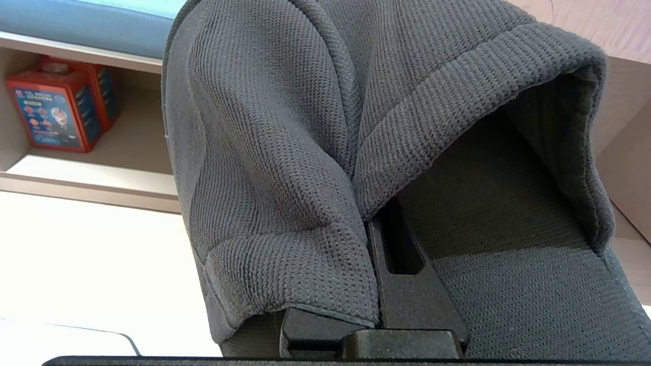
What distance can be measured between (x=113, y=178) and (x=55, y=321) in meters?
0.35

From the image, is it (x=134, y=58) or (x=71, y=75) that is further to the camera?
(x=71, y=75)

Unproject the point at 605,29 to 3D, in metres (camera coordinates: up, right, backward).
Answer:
(0.259, 0.471, -0.546)

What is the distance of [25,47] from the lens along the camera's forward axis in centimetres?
58.6

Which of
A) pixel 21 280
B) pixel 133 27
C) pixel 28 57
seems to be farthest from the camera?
pixel 28 57

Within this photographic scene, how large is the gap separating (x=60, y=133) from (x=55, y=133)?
0.041ft

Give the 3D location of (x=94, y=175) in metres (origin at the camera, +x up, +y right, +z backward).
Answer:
(0.019, -0.597, -0.835)

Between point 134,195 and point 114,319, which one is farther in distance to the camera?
point 134,195

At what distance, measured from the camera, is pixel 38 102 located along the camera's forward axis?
783 mm

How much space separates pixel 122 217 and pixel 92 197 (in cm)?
9.4

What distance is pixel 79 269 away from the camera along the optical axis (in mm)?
730

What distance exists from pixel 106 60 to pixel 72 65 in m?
0.33

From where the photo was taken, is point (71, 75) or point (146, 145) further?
point (146, 145)

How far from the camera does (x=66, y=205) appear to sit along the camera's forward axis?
2.754 ft

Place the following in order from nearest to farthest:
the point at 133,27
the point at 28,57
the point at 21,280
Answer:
the point at 133,27, the point at 21,280, the point at 28,57

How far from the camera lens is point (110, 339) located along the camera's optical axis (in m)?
0.64

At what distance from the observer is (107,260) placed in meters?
0.76

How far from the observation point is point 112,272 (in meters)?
0.74

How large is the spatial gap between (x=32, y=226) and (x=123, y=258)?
239 mm

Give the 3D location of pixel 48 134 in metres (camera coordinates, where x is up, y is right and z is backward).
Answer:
(0.124, -0.717, -0.837)

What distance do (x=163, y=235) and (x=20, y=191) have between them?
1.267 feet

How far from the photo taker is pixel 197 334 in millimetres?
680

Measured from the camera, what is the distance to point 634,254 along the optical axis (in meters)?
1.09
